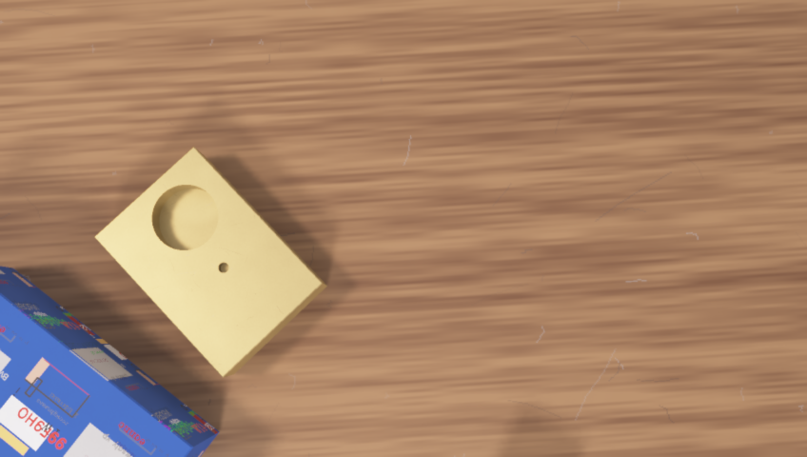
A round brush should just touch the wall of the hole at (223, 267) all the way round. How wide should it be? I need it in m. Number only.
0.006
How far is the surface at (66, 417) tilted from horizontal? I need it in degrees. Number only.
0
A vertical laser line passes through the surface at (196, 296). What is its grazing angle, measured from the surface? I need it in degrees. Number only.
90
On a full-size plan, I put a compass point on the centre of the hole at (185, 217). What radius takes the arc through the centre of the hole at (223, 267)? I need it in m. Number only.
0.035
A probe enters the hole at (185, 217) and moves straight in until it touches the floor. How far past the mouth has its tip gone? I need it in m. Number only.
0.014
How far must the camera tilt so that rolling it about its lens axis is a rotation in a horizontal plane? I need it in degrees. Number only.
7
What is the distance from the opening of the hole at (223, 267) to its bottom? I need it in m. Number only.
0.006
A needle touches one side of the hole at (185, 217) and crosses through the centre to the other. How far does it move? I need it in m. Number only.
0.036
